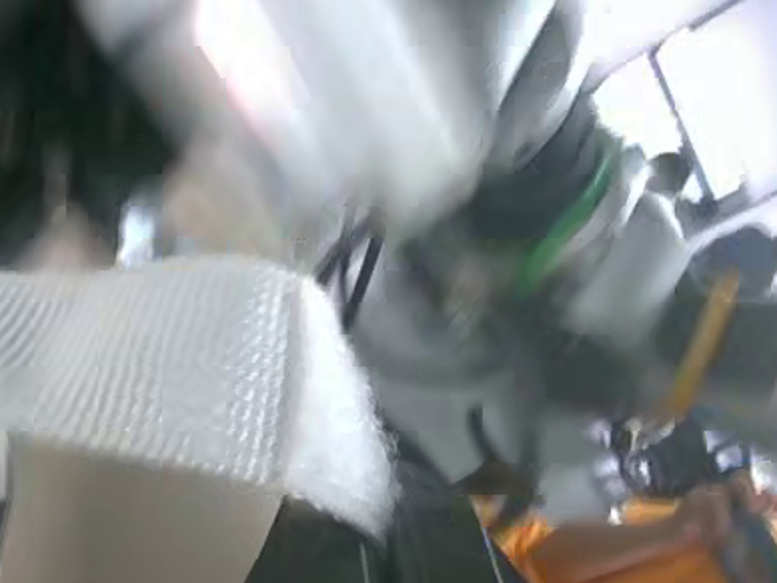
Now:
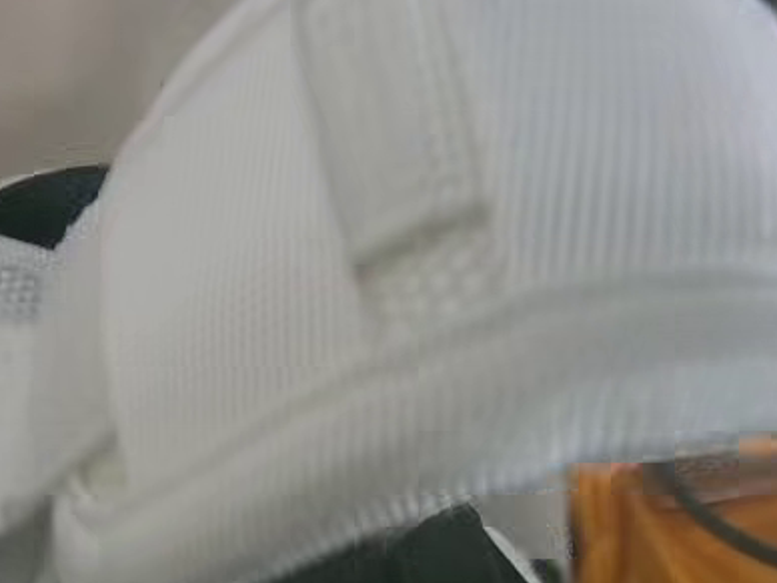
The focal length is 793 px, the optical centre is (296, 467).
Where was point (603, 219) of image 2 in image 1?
out of view
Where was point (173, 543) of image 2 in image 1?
out of view
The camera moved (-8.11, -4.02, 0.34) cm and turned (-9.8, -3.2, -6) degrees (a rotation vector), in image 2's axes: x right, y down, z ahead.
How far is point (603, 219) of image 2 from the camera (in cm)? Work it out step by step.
Same point in image 1: out of view, so can't triangulate
Depth by eye ≈ 5.6 cm
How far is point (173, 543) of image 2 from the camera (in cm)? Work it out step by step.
Same point in image 1: out of view, so can't triangulate
Depth by eye ≈ 6.3 cm
